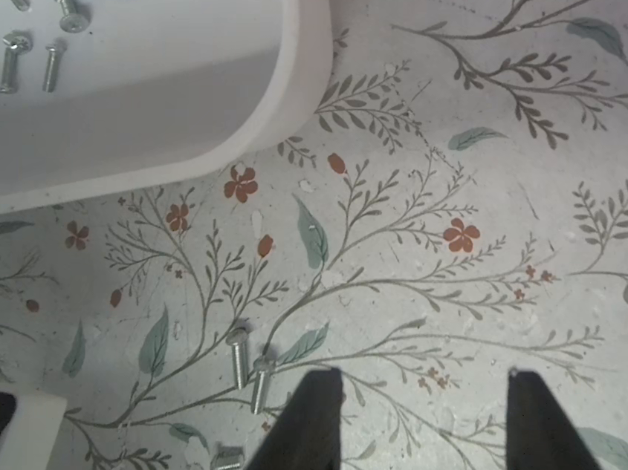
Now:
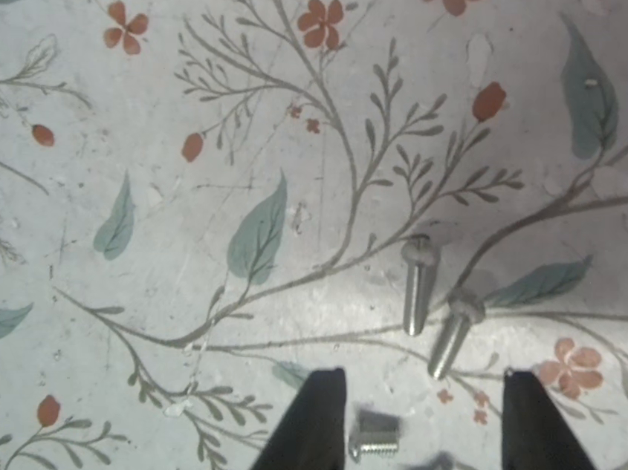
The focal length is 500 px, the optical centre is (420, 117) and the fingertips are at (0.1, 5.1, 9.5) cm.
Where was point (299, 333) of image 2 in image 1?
[182, 402]
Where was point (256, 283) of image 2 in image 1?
[155, 375]
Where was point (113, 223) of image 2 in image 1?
[73, 354]
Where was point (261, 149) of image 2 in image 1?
[152, 292]
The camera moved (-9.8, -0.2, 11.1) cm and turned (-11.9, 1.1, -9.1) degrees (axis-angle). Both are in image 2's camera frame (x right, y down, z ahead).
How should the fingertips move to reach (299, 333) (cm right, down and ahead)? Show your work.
Match in image 1: (182, 402)
Lens distortion: small
Corrected for the turn = (182, 402) rotated by (11.9, -1.1, 9.1) degrees = (159, 242)
Shift in x = 159 − 299 = -140 px
Pixels from centre = 159 − 420 = -261 px
Depth = (focal length × move right − pixels from centre × move ahead) ÷ shift = (500 × (-9.8) − (-261) × 11.1) ÷ (-140) = (-4900 − (-2897.1)) ÷ (-140) = -2002.9 ÷ (-140) = 14.3 cm
Right of the camera ≈ -3.5 cm
Down from the camera ≈ 5.8 cm
Offset = (right, down, depth) − fingertips = (-3.5, 5.8, 14.3) − (0.1, 5.1, 9.5) = (-3.6, 0.7, 4.8) cm
Between the fingers? no
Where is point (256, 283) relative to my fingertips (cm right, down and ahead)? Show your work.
Match in image 1: (155, 375)
Lens distortion: small
Corrected for the turn = (155, 375) rotated by (11.9, -1.1, 9.1) degrees = (135, 215)
Shift in x = 135 − 256 = -121 px
Pixels from centre = 135 − 420 = -285 px
Depth = (focal length × move right − pixels from centre × move ahead) ÷ shift = (500 × (-9.8) − (-285) × 11.1) ÷ (-121) = (-4900 − (-3163.5)) ÷ (-121) = -1736.5 ÷ (-121) = 14.4 cm
Right of the camera ≈ -4.7 cm
Down from the camera ≈ 4.5 cm
Offset = (right, down, depth) − fingertips = (-4.7, 4.5, 14.4) − (0.1, 5.1, 9.5) = (-4.8, -0.6, 4.9) cm
Between the fingers? no
